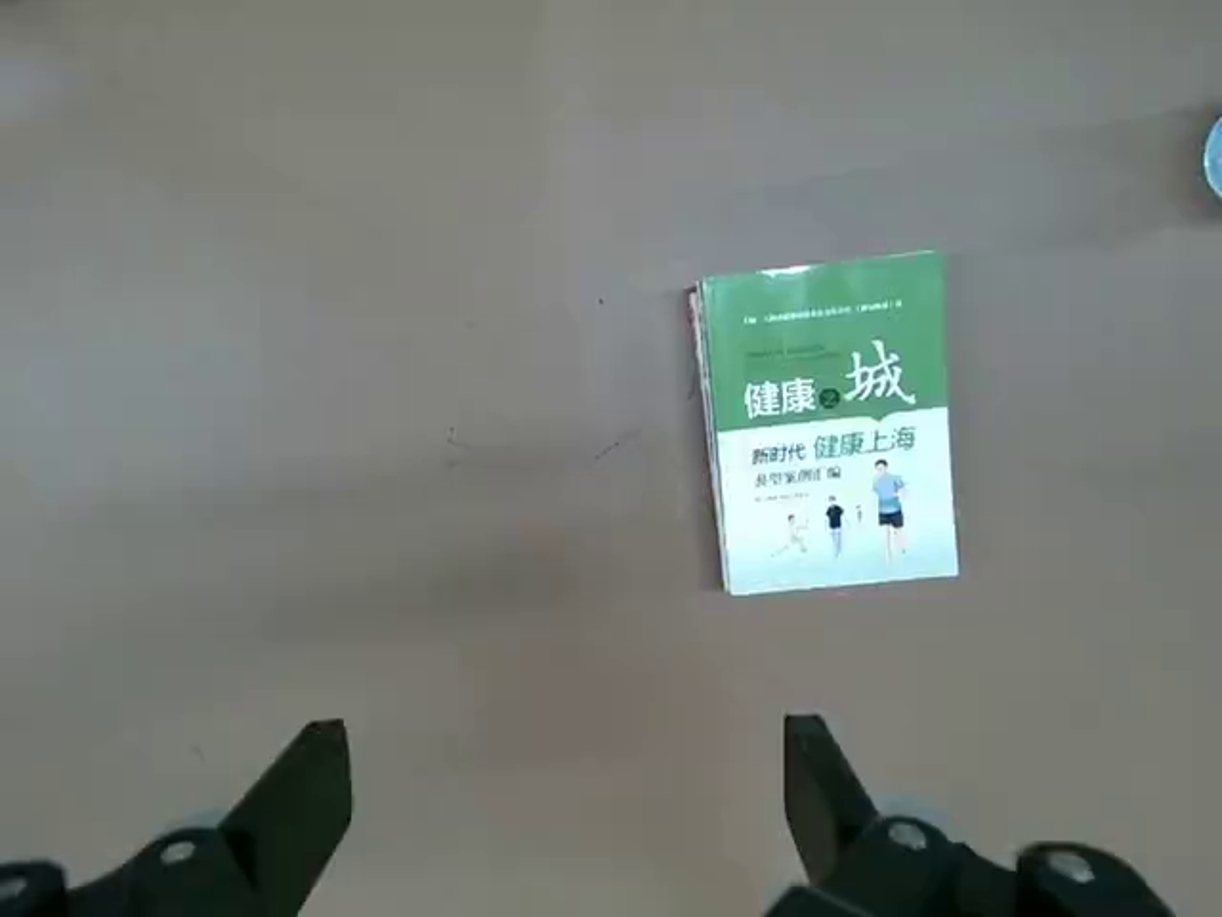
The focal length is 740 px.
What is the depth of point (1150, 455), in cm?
58.5
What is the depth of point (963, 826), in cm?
62.8
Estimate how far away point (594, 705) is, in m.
0.620
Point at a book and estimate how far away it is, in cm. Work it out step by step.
Position in the image: (821, 358)
Edge pixels: (813, 266), (843, 585)
Size in the image = √((843 − 813)² + (585 − 266)²) = 320 px
Actual size ≈ 23.8 cm
Distance = focal length × actual size / size in the image = 740 × 23.8 / 320 = 55.0 cm
